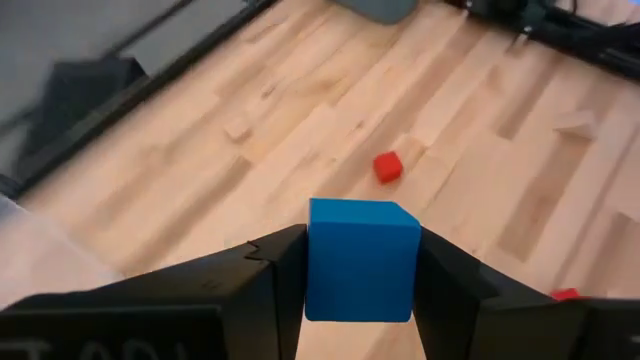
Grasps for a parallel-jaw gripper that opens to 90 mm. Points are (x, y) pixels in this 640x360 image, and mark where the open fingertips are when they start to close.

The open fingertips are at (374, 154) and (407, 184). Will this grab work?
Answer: Yes

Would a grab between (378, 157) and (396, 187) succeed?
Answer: Yes

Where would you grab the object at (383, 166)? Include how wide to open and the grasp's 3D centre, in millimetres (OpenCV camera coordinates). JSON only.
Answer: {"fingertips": [[363, 175], [403, 161]], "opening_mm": 61, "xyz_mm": [84, -21, 448]}

